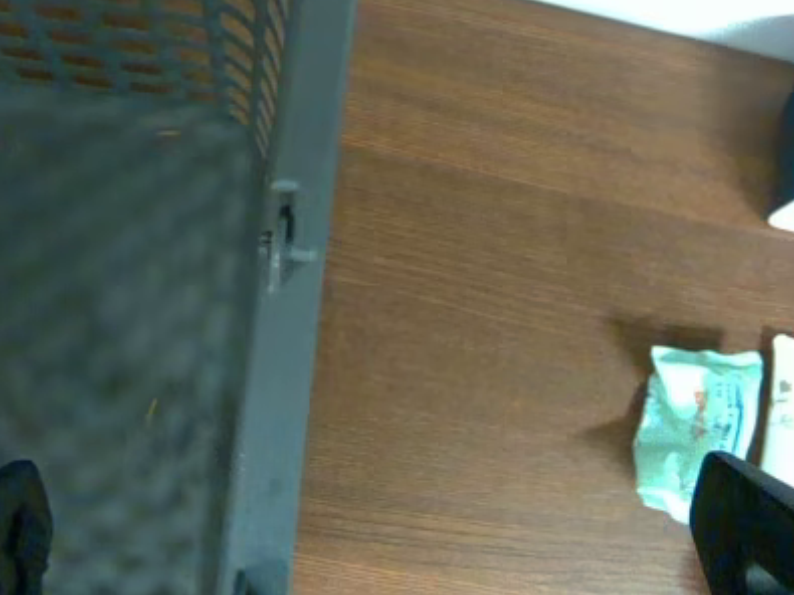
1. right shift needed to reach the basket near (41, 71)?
No.
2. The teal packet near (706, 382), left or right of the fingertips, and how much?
Right 0.224 metres.
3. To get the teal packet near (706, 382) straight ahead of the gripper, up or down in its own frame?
Down.
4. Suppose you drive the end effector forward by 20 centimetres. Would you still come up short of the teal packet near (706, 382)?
Yes.
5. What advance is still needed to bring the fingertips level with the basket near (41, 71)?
About 0.357 metres.
